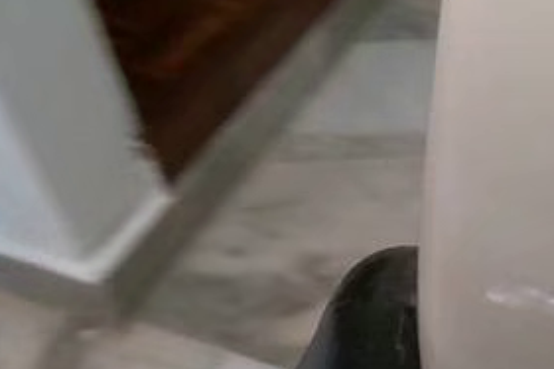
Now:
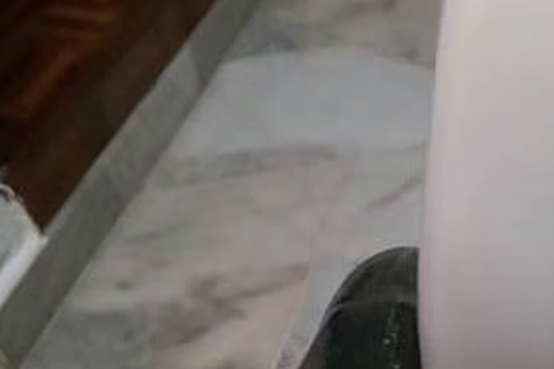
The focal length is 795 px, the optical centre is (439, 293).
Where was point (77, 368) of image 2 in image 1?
[184, 325]
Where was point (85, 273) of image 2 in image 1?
[201, 235]
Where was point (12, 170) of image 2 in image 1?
[154, 129]
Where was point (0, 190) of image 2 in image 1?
[139, 147]
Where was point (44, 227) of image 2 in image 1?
[174, 187]
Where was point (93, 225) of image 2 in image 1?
[214, 190]
